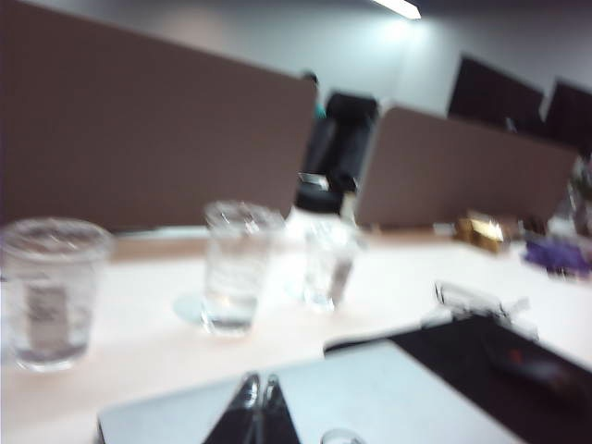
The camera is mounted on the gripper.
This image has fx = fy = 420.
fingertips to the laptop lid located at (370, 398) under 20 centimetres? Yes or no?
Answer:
no
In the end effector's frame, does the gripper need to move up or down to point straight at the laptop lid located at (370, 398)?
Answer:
down
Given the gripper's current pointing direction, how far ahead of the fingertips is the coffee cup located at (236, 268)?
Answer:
0.334 metres
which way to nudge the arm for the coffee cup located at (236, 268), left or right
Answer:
left
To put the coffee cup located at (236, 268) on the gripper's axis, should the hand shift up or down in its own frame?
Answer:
down
